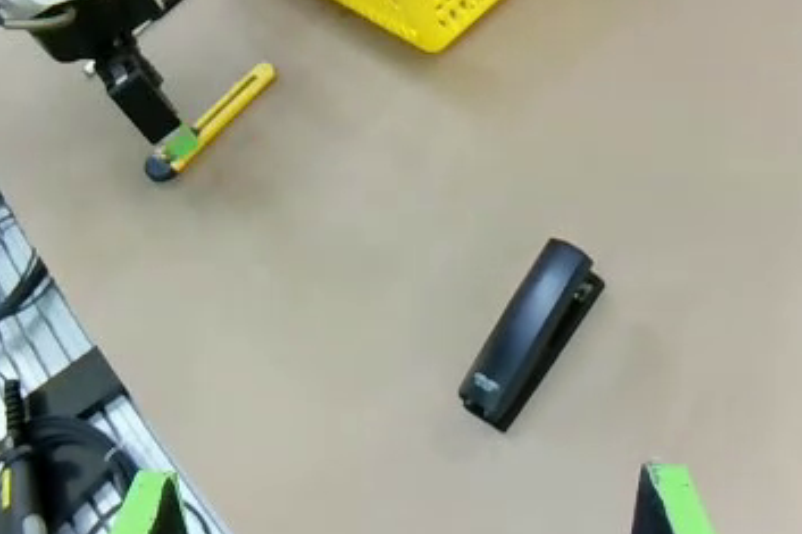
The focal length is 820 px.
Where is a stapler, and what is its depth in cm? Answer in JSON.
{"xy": [532, 330], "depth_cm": 48.0}
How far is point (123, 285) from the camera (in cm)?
64.9
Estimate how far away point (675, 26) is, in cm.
62.3
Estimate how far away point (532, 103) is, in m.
0.62
